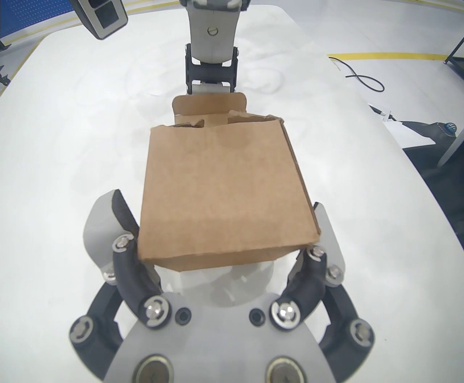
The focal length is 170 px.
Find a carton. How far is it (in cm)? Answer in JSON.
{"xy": [220, 196], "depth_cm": 8.5}
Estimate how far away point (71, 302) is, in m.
0.13
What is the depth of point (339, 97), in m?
0.24
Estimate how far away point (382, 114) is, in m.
0.94
